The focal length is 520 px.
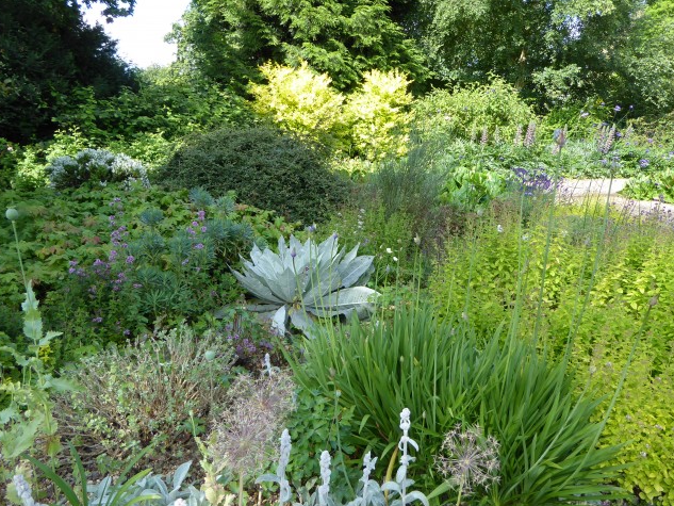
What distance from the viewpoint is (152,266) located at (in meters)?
3.53

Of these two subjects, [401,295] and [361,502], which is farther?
[401,295]

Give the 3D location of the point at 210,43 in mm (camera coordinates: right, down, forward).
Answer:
(-3638, -6034, 15076)

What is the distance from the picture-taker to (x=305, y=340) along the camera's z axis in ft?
7.85

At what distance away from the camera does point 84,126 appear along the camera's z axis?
958 cm

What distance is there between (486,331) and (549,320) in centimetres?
34

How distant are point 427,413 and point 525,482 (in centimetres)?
39

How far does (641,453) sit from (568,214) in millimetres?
2770

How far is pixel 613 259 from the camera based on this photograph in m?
3.28

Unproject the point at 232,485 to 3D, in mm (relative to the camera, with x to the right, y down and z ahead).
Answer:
(-353, 788, 1763)

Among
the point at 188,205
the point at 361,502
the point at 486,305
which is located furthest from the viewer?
the point at 188,205

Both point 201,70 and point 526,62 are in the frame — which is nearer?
point 201,70

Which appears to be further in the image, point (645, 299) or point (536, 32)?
point (536, 32)

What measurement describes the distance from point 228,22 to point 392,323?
52.1ft

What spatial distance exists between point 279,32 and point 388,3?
452 cm

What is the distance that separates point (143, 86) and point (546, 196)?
10.1 metres

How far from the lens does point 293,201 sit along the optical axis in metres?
6.12

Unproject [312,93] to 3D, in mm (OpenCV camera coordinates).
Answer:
(-579, -3815, 12413)

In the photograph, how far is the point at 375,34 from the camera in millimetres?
15390

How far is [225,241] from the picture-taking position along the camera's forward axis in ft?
13.3

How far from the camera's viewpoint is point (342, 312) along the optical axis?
340 centimetres

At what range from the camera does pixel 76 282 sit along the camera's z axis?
3.24 m

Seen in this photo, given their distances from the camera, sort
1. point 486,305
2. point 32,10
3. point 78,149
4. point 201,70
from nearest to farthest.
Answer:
point 486,305
point 78,149
point 32,10
point 201,70
